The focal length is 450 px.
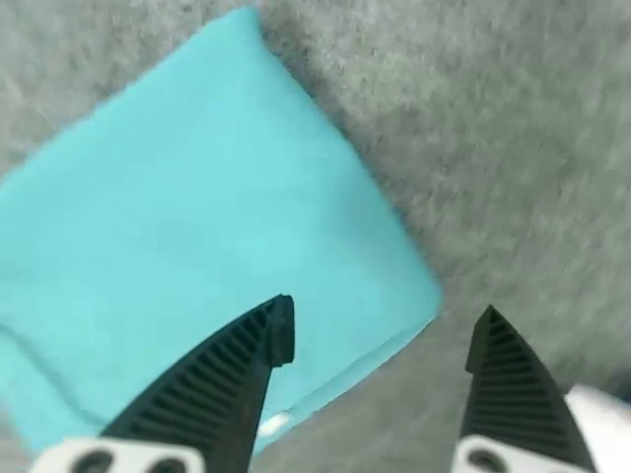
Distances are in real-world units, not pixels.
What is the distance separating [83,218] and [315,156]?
0.338 ft

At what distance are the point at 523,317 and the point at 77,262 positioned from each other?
202 millimetres

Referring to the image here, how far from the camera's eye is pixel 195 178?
19.2cm

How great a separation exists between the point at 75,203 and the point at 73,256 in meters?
0.023

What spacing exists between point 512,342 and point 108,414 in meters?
0.184

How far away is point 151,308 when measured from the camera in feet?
0.656

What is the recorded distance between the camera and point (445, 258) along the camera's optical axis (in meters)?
0.202

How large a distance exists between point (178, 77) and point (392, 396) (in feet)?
0.561

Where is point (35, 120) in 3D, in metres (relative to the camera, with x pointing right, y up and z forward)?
(-0.115, 0.047, 0.186)

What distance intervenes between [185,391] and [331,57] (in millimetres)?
146

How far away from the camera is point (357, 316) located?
20.4 cm

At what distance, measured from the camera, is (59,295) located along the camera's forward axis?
0.650 feet

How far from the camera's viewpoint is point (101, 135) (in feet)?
0.614

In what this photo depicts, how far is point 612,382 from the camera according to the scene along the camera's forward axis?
0.708 ft

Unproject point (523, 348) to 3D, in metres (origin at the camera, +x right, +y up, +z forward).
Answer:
(0.048, -0.026, 0.103)

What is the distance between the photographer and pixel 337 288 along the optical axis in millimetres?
201

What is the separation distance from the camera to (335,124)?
19.1 centimetres

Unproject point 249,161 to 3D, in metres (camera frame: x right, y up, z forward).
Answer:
(-0.027, 0.031, 0.191)
